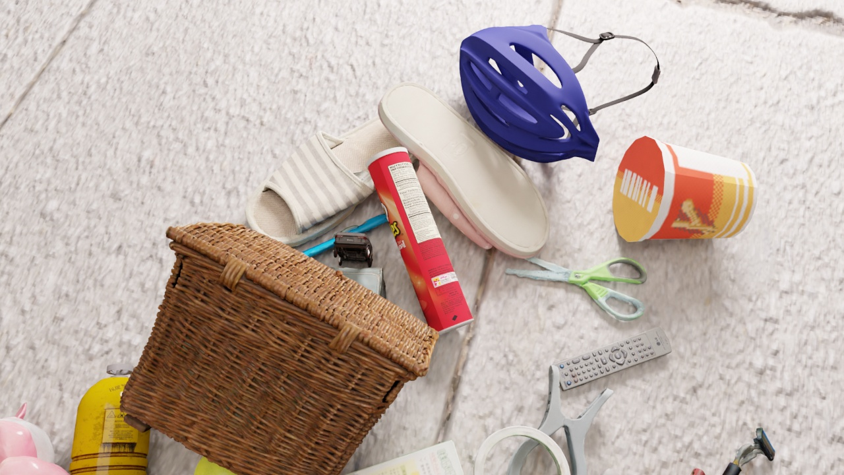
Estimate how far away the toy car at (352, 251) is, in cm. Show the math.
Edge pixels: (333, 250), (372, 250)
Actual size across the view ≈ 4.5 cm
Size in the image = 372 - 333 = 39 px
Focal length ≈ 610 px
Depth = focal length · actual size / size in the image = 610 · 4.5 / 39 = 70.4 cm
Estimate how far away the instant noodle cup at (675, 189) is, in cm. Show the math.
Edge pixels: (613, 189), (757, 189)
Actual size across the view ≈ 17.1 cm
Size in the image = 757 - 613 = 144 px
Depth = focal length · actual size / size in the image = 610 · 17.1 / 144 = 72.4 cm
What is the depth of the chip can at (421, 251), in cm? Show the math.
Edge pixels: (384, 151), (453, 328)
Actual size across the view ≈ 21.8 cm
Size in the image = √((453 - 384)² + (328 - 151)²) = 190 px
Depth = focal length · actual size / size in the image = 610 · 21.8 / 190 = 70.0 cm
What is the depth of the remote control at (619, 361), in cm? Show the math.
Edge pixels: (559, 377), (668, 339)
Actual size across the view ≈ 13.1 cm
Size in the image = √((668 - 559)² + (377 - 339)²) = 115 px
Depth = focal length · actual size / size in the image = 610 · 13.1 / 115 = 69.5 cm
